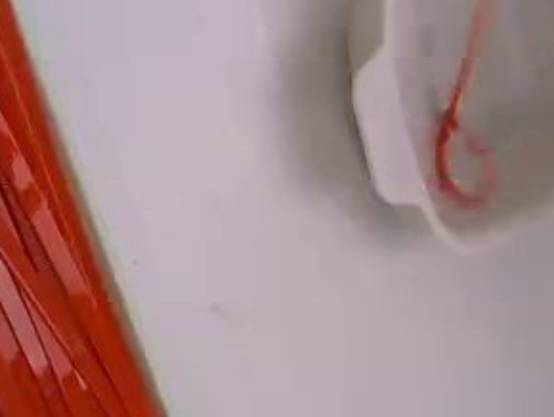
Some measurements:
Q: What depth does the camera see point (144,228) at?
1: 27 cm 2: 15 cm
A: 1
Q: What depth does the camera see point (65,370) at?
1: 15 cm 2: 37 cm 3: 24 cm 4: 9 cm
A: 3
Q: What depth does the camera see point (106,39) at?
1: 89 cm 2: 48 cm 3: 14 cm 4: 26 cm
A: 4
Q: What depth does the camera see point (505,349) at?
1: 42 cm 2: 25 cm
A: 1
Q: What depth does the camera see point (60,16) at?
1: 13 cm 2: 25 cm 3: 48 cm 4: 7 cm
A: 2
